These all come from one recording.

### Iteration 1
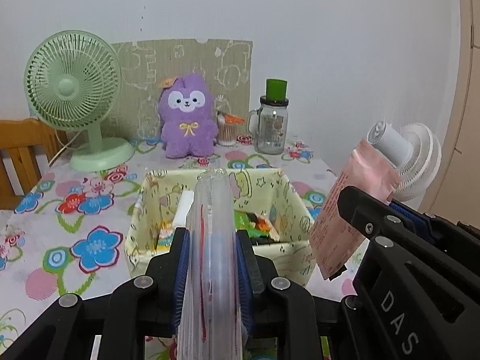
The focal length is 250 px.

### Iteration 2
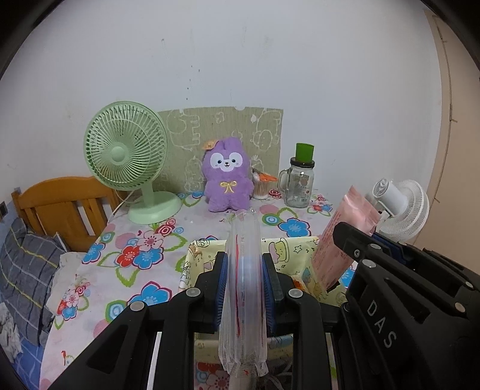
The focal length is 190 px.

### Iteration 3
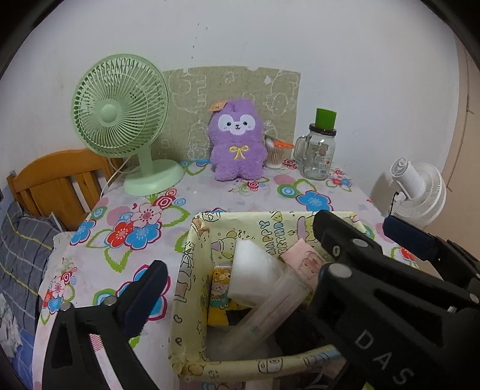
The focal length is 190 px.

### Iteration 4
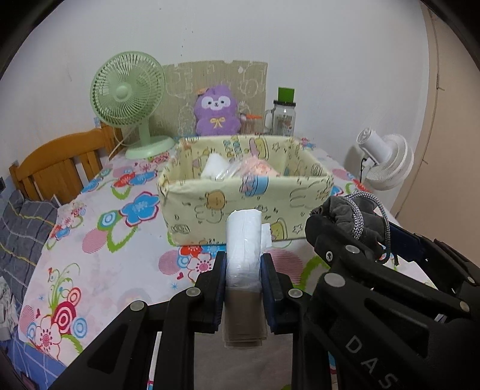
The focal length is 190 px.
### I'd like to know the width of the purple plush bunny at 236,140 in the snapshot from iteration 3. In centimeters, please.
roughly 13.1 cm

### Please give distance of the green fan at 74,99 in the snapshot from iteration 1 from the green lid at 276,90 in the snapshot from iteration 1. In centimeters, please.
That's roughly 44.6 cm.

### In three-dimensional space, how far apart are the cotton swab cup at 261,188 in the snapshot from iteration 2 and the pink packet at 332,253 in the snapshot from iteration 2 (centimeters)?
It comes to 43.2 cm.

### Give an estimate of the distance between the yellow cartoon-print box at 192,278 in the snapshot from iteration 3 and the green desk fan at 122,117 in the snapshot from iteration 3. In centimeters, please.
I get 29.3 cm.

